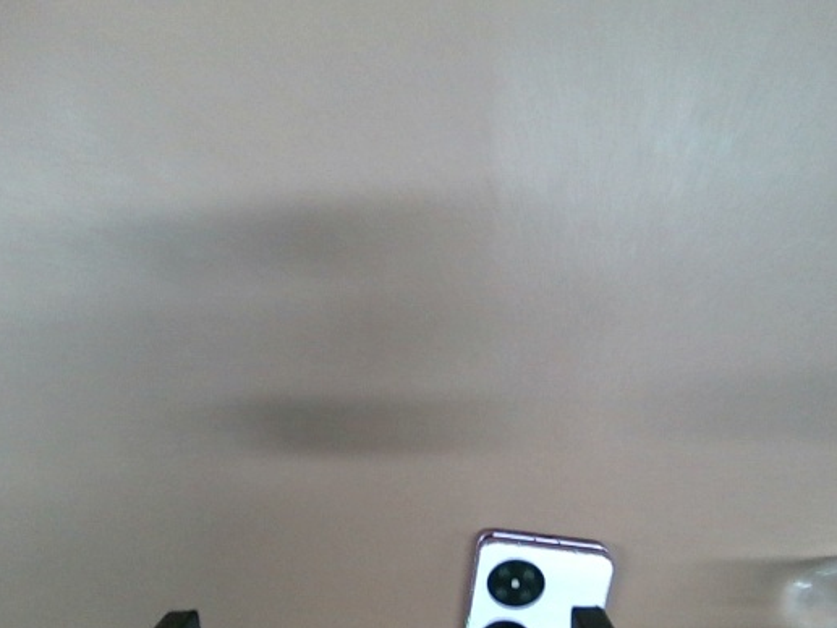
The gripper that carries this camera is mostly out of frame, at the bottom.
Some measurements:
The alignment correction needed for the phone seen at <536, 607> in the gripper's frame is 76mm right and 90mm down.
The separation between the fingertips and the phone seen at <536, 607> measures 226mm.
